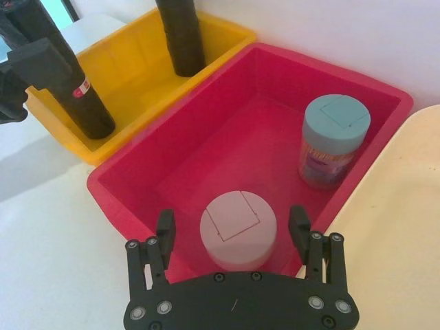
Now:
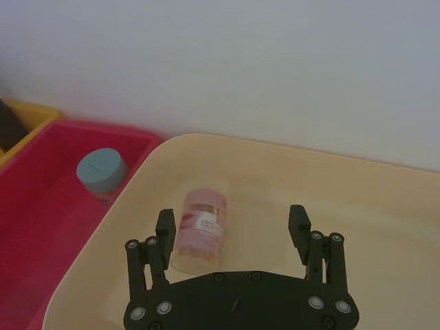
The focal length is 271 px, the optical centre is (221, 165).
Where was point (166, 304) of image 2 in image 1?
on the gripper
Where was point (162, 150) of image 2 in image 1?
[422, 119]
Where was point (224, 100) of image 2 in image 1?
out of view
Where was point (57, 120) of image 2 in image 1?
[259, 45]
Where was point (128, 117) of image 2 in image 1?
[359, 60]
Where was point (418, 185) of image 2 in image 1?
out of view
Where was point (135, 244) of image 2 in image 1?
on the gripper
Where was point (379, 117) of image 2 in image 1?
out of view
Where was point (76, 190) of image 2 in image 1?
[258, 135]
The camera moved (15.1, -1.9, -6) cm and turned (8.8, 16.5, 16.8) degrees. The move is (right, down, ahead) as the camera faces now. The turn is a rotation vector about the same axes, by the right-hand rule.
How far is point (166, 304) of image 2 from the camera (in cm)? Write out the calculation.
Same point in image 1: it moves with the camera, so can't triangulate
Depth by eye: about 10.4 cm
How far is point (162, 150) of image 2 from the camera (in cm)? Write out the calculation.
Same point in image 1: (422, 119)
Lens distortion: small
With the camera's turn undone = (422, 119) rotated by (-8.8, -16.5, -16.8) degrees = (306, 127)
Shift in x = 306 - 162 = 144 px
Pixels from centre = 306 - 221 = 85 px
Depth = (focal length * move right - pixels from centre * move ahead) / shift = (271 * 15.1 - 85 * (-6)) / 144 = (4092.1 - (-510)) / 144 = 4602.1 / 144 = 32.0 cm
